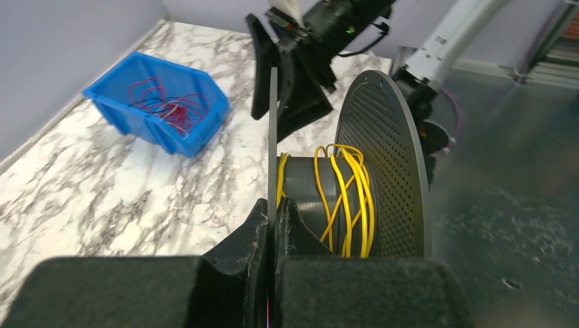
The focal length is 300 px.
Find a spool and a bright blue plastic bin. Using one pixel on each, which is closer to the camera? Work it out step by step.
Spool: at (300, 187), depth ≈ 17.4 cm
Bright blue plastic bin: at (186, 80), depth ≈ 63.4 cm
Depths: 17.4 < 63.4
Closer to the camera: spool
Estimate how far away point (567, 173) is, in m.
0.561
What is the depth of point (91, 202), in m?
0.563
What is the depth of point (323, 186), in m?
0.174
